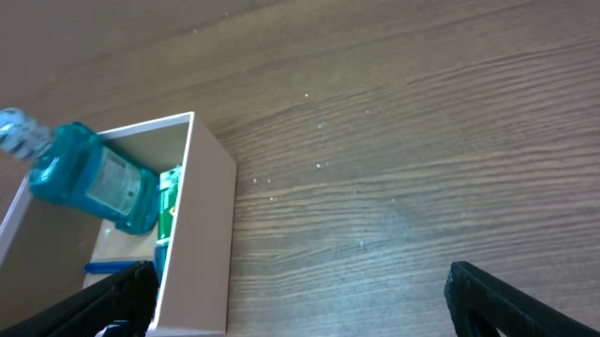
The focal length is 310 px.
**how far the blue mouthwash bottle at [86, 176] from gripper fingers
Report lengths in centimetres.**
Around 27.0 centimeters.

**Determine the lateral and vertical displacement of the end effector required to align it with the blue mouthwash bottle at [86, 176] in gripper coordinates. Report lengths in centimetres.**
19.7 centimeters to the left, 5.3 centimeters down.

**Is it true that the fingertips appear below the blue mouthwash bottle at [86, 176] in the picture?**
Yes.

